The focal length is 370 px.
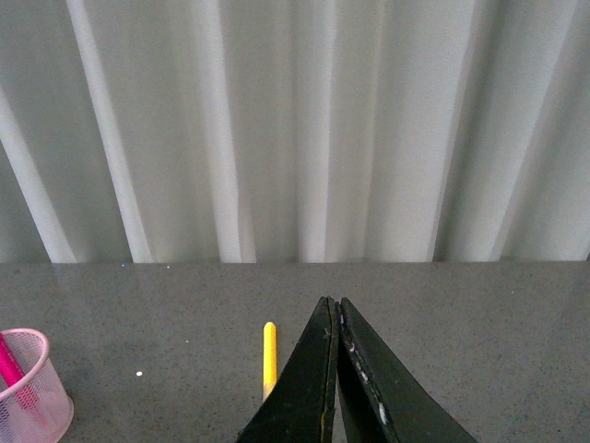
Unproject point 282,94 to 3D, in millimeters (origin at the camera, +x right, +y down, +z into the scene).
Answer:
(-19, -195, 544)

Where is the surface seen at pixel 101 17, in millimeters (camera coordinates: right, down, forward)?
(-237, -255, 446)

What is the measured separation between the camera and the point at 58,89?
20.79 inches

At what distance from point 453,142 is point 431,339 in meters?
0.286

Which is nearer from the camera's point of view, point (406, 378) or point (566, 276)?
point (406, 378)

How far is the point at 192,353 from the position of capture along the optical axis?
1.522 ft

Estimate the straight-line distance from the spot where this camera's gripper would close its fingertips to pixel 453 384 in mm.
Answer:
398

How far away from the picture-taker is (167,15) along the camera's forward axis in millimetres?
483

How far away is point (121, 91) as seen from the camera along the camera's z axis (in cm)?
49.5

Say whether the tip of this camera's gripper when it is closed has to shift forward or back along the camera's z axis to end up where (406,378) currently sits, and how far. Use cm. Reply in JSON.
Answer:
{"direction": "back", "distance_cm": 3.2}

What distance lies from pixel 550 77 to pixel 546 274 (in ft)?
1.023

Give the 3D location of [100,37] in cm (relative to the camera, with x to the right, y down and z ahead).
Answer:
(-24.3, -23.5, 45.4)

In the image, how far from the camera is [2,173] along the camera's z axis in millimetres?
593

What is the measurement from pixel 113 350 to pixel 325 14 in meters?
0.506

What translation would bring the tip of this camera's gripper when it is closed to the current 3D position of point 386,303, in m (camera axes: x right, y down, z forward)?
(0.129, 0.093, 0.450)

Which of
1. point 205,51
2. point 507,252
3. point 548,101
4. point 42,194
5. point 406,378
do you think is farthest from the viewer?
point 507,252

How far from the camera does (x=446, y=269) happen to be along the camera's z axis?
0.627m

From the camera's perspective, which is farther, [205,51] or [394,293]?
[394,293]

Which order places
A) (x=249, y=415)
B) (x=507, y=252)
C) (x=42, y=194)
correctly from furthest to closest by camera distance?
(x=507, y=252), (x=42, y=194), (x=249, y=415)

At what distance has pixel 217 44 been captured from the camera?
0.458 metres

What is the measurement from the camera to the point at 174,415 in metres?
0.388

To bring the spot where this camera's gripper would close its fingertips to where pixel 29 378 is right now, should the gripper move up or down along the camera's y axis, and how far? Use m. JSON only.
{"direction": "down", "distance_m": 0.112}

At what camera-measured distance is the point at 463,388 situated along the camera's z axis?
1.367 ft

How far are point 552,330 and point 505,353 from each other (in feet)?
0.306

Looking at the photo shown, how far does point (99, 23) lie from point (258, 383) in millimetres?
474

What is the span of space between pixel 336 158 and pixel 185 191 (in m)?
0.263

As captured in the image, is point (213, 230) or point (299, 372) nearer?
point (299, 372)
